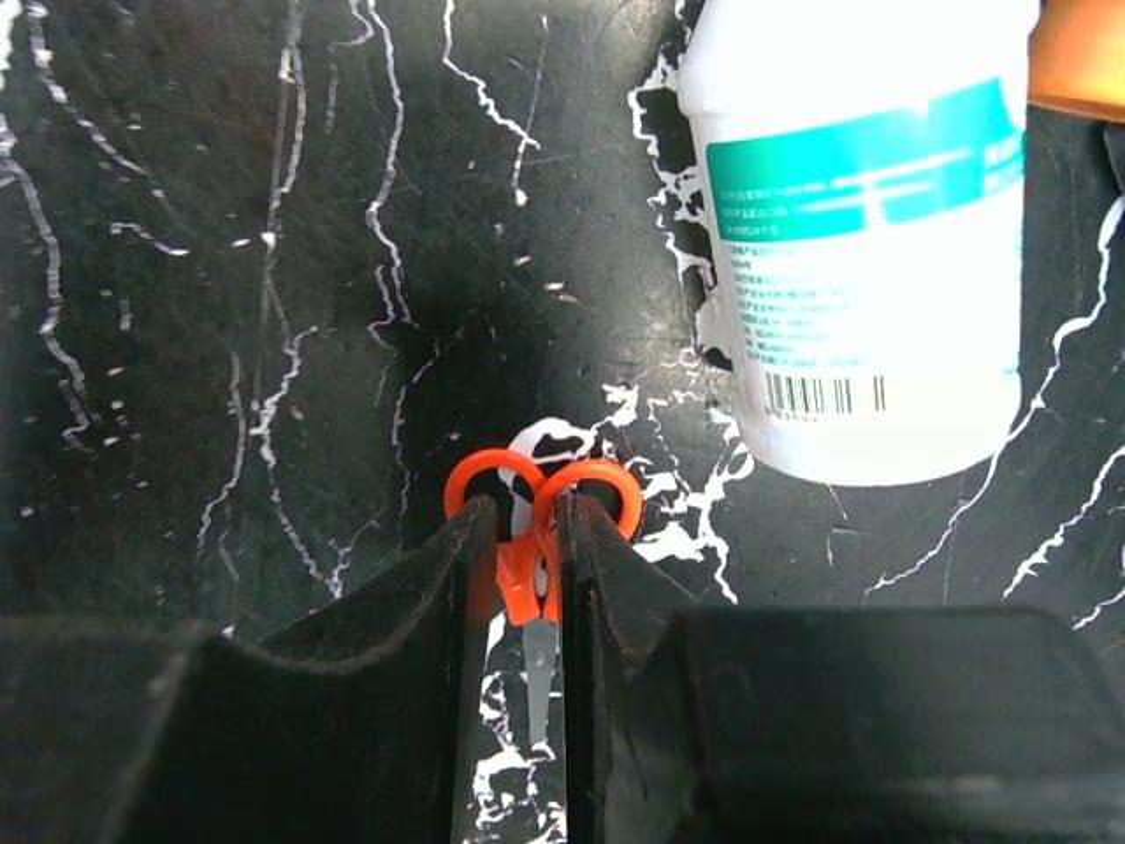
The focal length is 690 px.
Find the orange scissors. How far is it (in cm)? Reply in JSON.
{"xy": [602, 472], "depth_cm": 14.9}
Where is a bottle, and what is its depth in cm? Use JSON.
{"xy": [870, 231], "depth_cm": 8.8}
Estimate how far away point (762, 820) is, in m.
0.031
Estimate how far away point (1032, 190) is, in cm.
12.8
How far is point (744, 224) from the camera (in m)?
0.096
